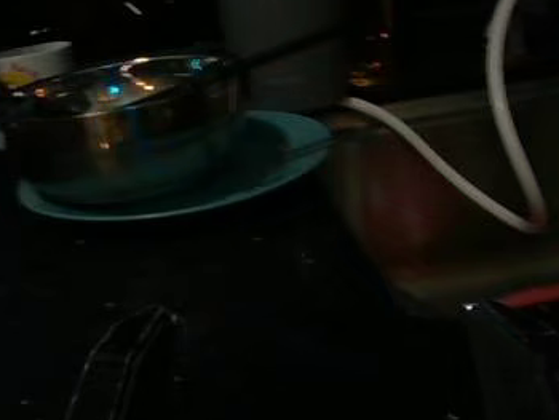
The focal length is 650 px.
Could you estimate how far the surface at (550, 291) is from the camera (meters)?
Around 0.558m.
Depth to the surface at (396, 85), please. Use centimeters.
64.4cm.
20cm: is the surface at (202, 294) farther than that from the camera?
yes
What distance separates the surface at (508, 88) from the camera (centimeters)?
I'd estimate 63.4cm.
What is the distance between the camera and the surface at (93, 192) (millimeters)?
The camera is 385mm from the surface at (93, 192).
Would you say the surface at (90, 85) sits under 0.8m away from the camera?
yes
